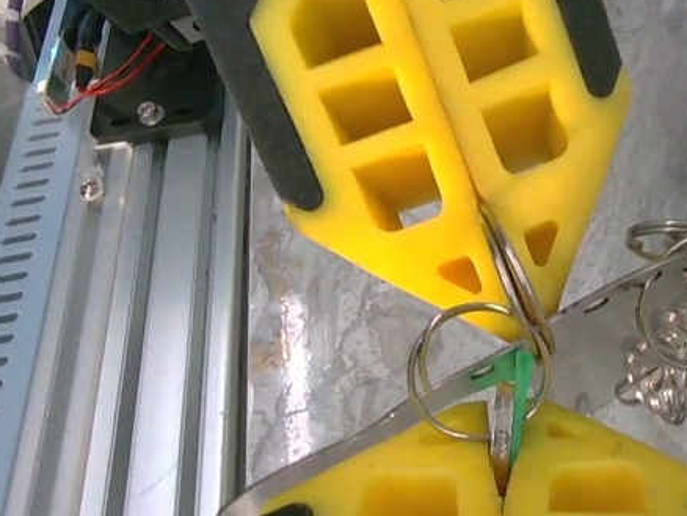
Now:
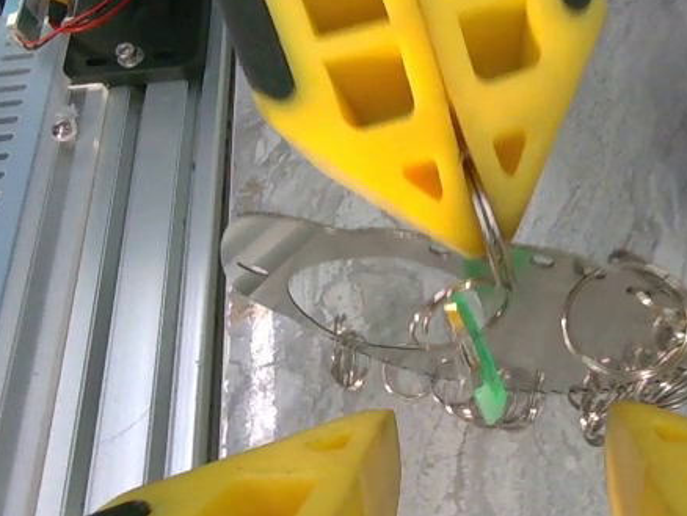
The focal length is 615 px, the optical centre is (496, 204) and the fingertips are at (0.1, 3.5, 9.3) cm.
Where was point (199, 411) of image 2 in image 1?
[226, 464]
